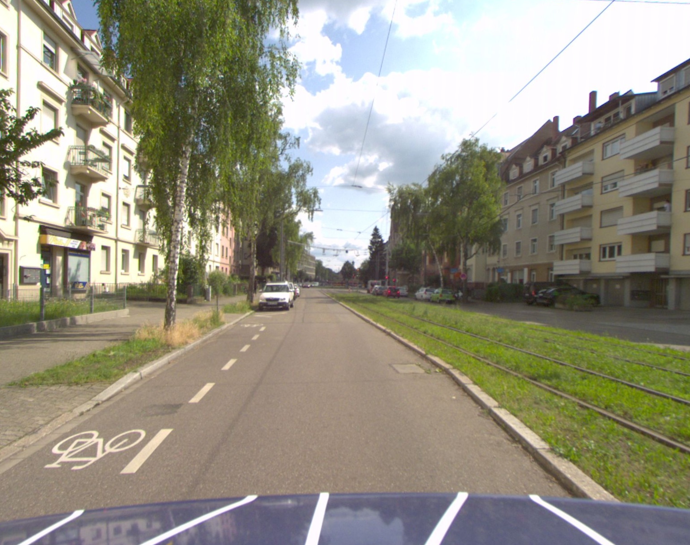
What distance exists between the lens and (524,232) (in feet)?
156

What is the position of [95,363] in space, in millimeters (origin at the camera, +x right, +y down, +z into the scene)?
(-4609, 1683, 7244)

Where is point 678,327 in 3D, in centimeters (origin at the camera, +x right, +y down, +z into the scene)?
(1507, 253, 1928)

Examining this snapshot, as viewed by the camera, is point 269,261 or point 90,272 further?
point 269,261

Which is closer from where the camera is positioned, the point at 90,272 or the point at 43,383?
the point at 43,383

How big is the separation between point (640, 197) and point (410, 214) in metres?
21.0

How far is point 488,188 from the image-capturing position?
124 feet

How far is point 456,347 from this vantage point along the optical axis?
10366mm

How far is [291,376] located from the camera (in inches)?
285

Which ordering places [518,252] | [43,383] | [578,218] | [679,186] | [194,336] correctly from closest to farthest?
[43,383], [194,336], [679,186], [578,218], [518,252]

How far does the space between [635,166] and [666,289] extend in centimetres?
934

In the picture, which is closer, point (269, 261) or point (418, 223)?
point (418, 223)

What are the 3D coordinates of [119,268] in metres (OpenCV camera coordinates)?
(-15.19, -0.24, 26.73)

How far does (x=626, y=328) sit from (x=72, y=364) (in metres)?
21.2

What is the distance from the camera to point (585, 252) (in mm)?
38108

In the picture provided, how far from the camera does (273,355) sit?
9.35m

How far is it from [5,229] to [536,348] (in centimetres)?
2042

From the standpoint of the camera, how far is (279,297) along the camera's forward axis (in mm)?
21396

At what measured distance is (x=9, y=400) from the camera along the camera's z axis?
5.12 meters

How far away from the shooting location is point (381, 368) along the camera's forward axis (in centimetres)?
781

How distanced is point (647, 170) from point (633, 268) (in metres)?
7.75

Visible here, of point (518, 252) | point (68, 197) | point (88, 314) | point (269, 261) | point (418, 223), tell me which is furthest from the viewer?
point (269, 261)

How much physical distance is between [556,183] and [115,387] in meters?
46.7
